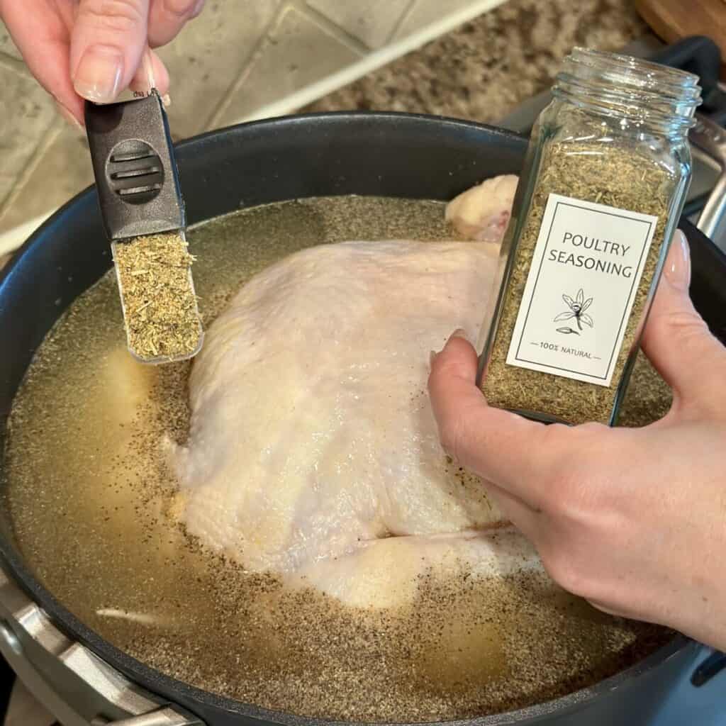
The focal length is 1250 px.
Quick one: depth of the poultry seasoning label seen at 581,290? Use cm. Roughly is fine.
Roughly 37 centimetres.
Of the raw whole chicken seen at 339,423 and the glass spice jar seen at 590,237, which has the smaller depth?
The glass spice jar, it seems.
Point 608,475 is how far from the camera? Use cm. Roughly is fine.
The depth is 34 centimetres.
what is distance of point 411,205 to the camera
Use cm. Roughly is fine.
That's 58 centimetres.
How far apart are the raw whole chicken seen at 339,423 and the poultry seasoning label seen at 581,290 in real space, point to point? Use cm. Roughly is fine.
I'd say 12 centimetres.
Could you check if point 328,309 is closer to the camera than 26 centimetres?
No
